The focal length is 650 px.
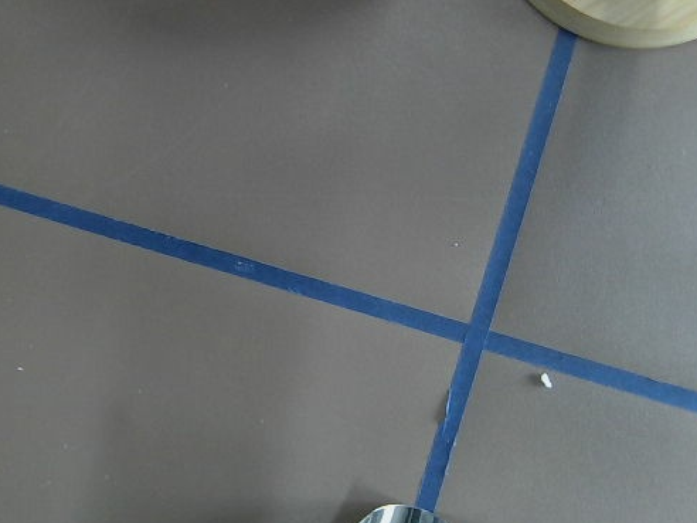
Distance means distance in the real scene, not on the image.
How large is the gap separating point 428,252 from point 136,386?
162mm

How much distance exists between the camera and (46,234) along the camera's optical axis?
327 millimetres

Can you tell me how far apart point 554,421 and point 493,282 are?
75 millimetres

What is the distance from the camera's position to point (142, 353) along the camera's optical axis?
0.326 meters

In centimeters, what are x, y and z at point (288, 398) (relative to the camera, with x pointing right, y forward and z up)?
(-3.0, 32.8, -6.9)

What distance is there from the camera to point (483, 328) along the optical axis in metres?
0.332

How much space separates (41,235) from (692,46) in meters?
0.343

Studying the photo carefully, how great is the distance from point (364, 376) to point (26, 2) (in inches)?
10.19

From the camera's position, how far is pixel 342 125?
13.11 inches

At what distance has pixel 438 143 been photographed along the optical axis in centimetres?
33.4

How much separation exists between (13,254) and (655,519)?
1.143 ft

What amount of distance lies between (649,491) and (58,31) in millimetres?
377

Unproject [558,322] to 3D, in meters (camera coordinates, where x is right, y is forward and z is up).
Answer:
(0.105, 0.333, -0.030)

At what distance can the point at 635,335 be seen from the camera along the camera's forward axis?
1.096ft

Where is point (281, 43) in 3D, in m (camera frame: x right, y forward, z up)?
(-0.034, 0.333, 0.111)

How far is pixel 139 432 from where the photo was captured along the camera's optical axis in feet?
1.067

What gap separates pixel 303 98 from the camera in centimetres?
33.3

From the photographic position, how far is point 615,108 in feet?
1.108
